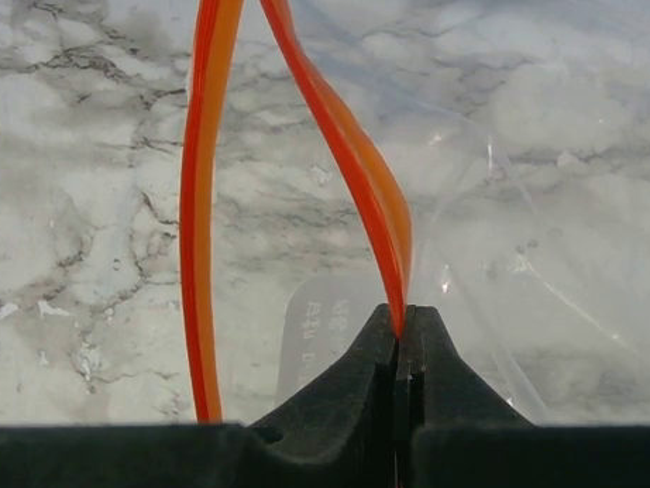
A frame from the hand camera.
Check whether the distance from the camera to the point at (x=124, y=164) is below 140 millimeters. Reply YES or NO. NO
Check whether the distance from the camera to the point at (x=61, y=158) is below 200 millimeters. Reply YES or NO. NO
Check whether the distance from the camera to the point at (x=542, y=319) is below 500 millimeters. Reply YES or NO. YES
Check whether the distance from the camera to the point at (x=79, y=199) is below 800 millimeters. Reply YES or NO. YES
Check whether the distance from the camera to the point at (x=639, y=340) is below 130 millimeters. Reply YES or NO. NO
